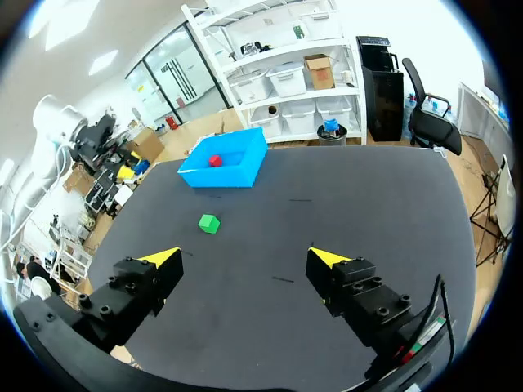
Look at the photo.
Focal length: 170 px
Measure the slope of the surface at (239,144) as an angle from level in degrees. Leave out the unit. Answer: 85
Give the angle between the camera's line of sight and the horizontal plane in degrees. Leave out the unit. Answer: 45
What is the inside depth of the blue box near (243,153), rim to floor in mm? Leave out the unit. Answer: 69
